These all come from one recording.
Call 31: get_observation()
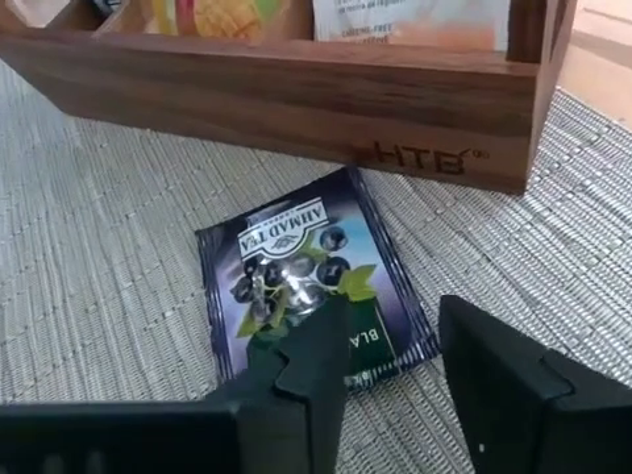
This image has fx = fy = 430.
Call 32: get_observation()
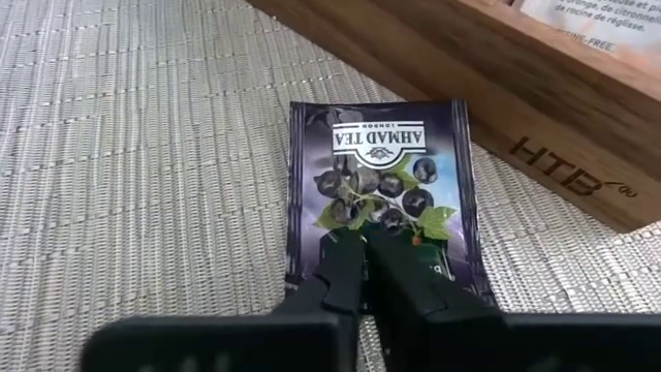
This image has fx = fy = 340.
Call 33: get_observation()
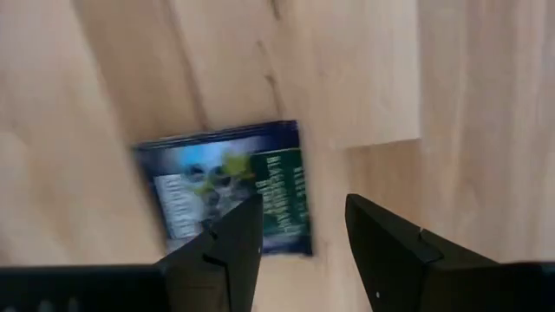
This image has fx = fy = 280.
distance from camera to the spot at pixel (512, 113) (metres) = 0.115
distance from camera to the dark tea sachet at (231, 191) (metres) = 0.131
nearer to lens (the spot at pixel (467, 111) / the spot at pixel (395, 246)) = spot at pixel (395, 246)
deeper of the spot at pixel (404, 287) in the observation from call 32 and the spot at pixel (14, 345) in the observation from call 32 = spot at pixel (14, 345) in the observation from call 32
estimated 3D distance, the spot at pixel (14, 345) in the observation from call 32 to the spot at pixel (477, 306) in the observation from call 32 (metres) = 0.185
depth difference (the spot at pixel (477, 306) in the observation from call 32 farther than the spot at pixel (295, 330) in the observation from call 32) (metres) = 0.028
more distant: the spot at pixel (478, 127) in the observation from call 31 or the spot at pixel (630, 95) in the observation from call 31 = spot at pixel (630, 95) in the observation from call 31
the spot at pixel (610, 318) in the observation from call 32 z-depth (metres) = 0.036
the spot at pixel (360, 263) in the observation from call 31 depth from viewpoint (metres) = 0.137
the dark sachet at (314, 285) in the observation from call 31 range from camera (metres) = 0.137
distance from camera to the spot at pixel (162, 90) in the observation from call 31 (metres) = 0.187
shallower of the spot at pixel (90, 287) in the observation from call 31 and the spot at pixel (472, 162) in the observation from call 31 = spot at pixel (472, 162) in the observation from call 31
